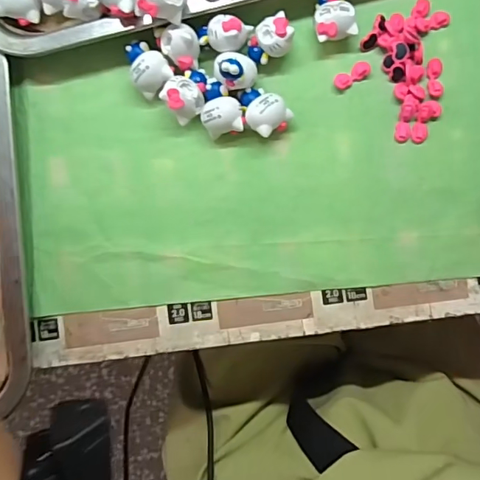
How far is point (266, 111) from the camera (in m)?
0.271
